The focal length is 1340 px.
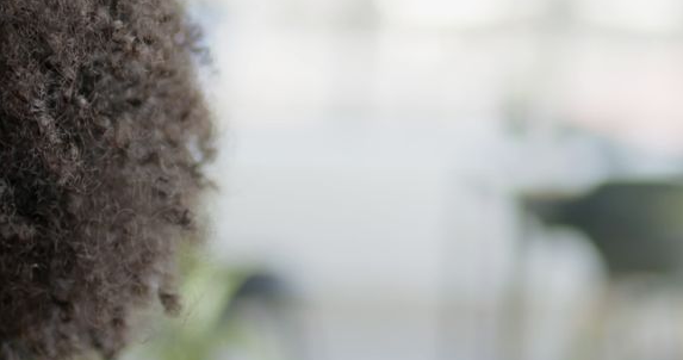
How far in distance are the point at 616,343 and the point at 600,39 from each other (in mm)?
1611

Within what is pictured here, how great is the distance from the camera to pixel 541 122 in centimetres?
580

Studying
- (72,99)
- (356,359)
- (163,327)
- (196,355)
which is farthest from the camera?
(356,359)

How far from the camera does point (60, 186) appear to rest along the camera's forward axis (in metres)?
1.18

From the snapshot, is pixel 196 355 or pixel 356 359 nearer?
pixel 196 355

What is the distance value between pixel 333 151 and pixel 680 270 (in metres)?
2.49

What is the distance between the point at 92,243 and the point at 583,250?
191 inches

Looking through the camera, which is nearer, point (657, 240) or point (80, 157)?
point (80, 157)

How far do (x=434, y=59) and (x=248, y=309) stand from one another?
283 cm

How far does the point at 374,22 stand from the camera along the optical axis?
594 centimetres

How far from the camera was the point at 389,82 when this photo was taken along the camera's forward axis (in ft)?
19.6

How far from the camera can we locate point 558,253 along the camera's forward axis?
5.93 metres

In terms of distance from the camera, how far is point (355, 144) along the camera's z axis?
19.7 feet

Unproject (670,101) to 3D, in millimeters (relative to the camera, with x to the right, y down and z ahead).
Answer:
(1426, -339, 5825)

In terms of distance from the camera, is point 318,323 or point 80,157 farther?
point 318,323

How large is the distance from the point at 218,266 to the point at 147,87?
1.54m

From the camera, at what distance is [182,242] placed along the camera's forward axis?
131cm

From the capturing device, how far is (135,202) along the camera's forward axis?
3.97ft

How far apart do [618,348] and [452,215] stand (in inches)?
55.5

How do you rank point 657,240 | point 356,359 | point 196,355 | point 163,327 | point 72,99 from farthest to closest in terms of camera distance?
point 356,359 > point 657,240 > point 196,355 > point 163,327 > point 72,99

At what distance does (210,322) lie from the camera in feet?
8.46

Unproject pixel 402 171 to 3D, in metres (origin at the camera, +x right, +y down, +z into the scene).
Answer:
(0.27, -0.04, 5.96)

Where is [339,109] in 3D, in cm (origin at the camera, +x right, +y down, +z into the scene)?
(-1, -32, 597)
